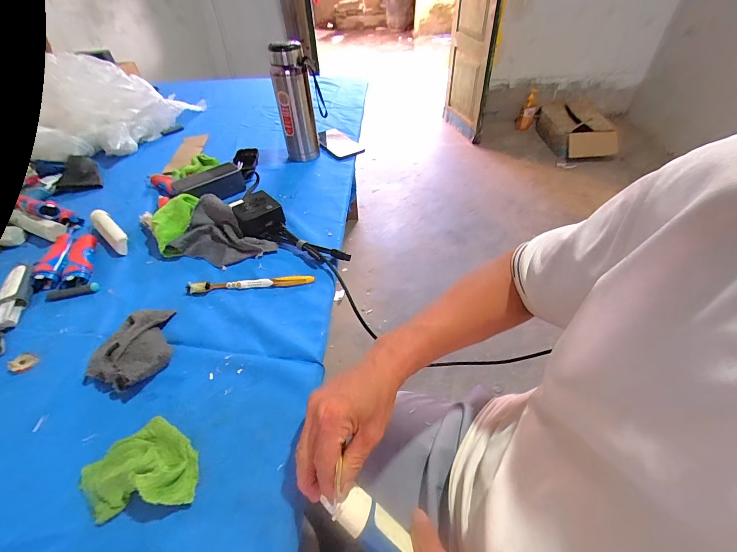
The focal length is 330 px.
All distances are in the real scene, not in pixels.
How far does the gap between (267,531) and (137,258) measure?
1.556 feet

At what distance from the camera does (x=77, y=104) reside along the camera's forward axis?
827mm

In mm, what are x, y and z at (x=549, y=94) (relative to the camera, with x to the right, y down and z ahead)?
(1106, -1114, 2029)

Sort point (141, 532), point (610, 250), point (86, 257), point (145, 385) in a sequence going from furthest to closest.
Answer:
point (86, 257) > point (145, 385) > point (141, 532) > point (610, 250)

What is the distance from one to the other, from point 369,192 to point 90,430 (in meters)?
1.617

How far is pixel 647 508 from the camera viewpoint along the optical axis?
0.198 meters

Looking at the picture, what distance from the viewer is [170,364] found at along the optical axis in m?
0.414

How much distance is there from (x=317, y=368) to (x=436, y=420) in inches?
6.63

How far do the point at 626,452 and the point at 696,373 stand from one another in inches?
2.60

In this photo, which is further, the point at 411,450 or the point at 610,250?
the point at 411,450

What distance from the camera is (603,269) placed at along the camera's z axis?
0.867ft

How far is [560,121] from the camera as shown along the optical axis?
6.653 feet

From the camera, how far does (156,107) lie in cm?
91.9

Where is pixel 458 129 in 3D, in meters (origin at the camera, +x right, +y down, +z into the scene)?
(0.601, -0.983, 2.221)

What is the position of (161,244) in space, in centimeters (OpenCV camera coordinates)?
(-34.0, -5.2, 54.3)

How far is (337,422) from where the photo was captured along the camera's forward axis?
284mm

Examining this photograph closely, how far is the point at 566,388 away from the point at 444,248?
129.7cm

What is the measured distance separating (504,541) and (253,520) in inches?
8.41

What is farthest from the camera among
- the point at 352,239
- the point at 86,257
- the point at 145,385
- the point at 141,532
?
the point at 352,239

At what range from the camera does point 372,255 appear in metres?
1.448

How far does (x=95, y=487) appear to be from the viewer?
1.009 feet

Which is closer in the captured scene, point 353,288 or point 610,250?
point 610,250

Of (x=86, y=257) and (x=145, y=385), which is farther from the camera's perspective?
(x=86, y=257)
